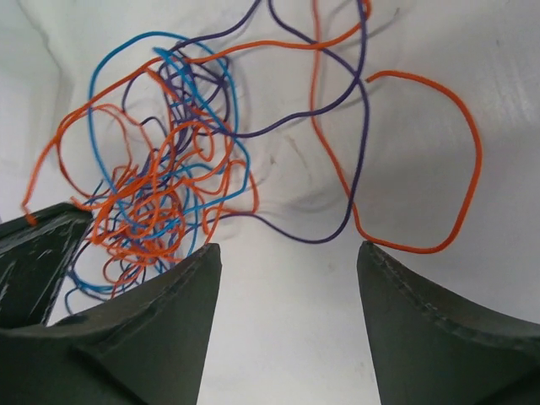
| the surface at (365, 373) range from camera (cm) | 18 |
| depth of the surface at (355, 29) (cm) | 14 |
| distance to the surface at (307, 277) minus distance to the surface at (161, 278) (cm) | 9 |
